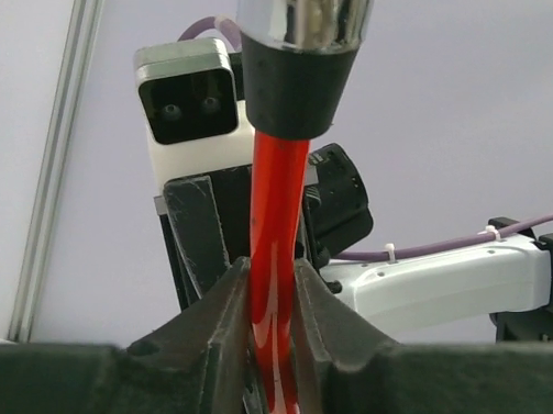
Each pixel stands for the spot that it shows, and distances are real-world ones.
Distance from point (356, 196) to point (523, 345)?
25.6 cm
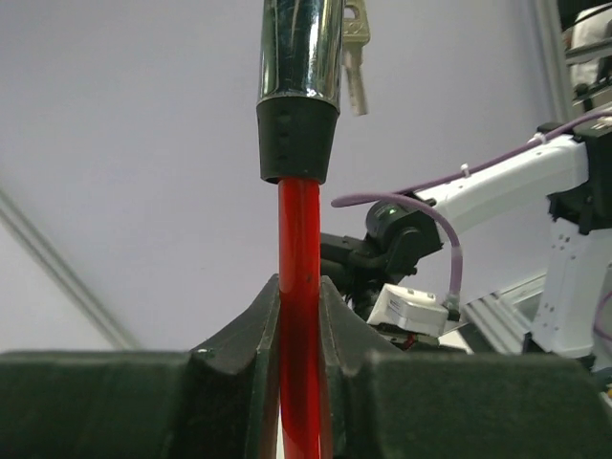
Distance from point (255, 75) to point (36, 291)?
57.1 cm
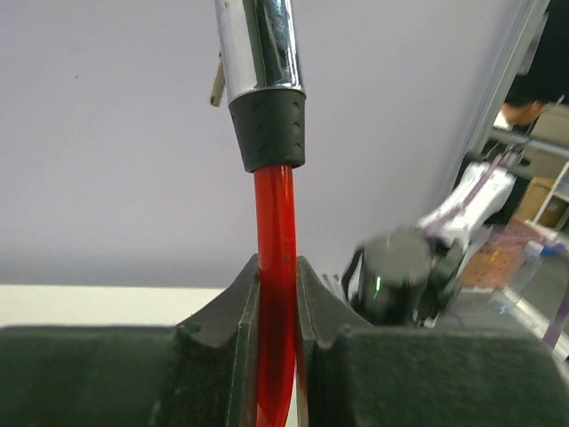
Distance from point (521, 222) to point (245, 357)?
109.7 cm
